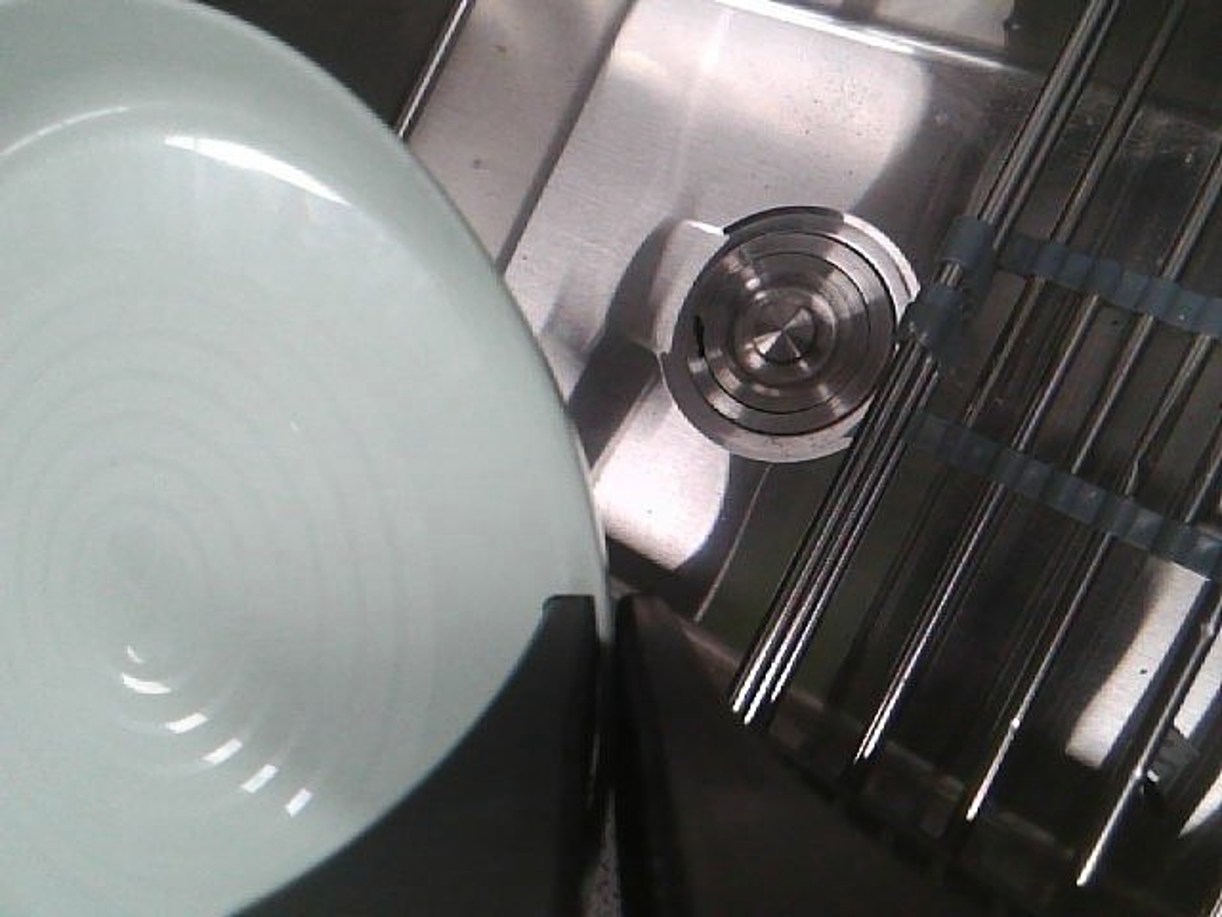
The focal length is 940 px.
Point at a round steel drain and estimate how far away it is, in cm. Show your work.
Location: (783, 342)
Opposite edges: (729, 447), (842, 215)
Size in pixels = sqrt((842 - 729)^2 + (447 - 215)^2) = 258 px
True size: about 13.8 cm
Distance from the camera = focal length * true size / size in pixels = 940 * 13.8 / 258 = 50.3 cm
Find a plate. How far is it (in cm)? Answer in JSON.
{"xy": [294, 501], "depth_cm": 14.3}
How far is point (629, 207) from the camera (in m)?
0.542
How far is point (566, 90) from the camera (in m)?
0.550
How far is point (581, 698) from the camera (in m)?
0.090
